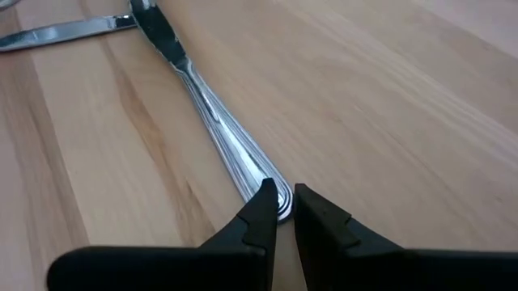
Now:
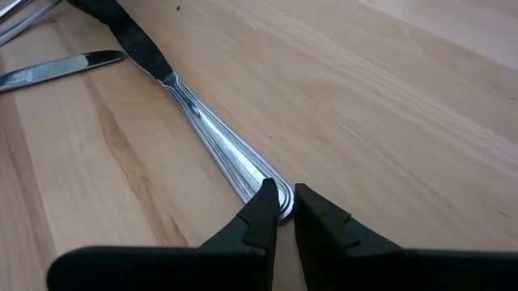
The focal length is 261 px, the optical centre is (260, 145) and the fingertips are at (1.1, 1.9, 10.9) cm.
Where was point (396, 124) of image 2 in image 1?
[406, 110]
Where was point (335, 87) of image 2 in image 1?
[347, 68]
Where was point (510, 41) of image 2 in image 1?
out of view
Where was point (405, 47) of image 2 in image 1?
[422, 34]
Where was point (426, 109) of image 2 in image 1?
[437, 97]
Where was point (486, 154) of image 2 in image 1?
[489, 143]
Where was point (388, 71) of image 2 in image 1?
[404, 57]
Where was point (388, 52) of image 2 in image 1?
[405, 38]
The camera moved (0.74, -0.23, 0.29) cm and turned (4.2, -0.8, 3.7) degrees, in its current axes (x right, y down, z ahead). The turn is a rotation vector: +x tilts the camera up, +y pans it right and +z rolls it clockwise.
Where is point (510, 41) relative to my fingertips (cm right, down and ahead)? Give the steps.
Match in image 1: out of view, so can't triangulate
Depth by eye ≈ 13.3 cm
Right of the camera ≈ 12.9 cm
Down from the camera ≈ -5.4 cm
Offset = (right, down, depth) - fingertips = (12.9, -5.4, 13.3) - (1.1, 1.9, 10.9) = (11.8, -7.3, 2.4) cm
Would the fingertips close on that exact spot? no
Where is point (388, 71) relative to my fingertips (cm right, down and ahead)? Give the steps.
Match in image 1: (404, 57)
Lens distortion: small
Corrected for the turn = (404, 57) rotated by (-4.2, 0.8, -3.7) degrees = (400, 68)
Parallax in x = 400 - 388 = 12 px
Pixels from centre = 400 - 260 = 140 px
Depth = (focal length * move right - pixels from centre * move ahead) / parallax = (261 * 0.74 - 140 * 0.29) / 12 = (193.14 - 40.6) / 12 = 152.54 / 12 = 12.7 cm
Right of the camera = (x - centre x) * depth / focal length = (388 - 260) * 12.7 / 261 = 6.2 cm
Down from the camera = (y - centre y) * depth / focal length = (71 - 145) * 12.7 / 261 = -3.6 cm
Offset = (right, down, depth) - fingertips = (6.2, -3.6, 12.7) - (1.1, 1.9, 10.9) = (5.1, -5.5, 1.8) cm
Would the fingertips close on that exact spot? no
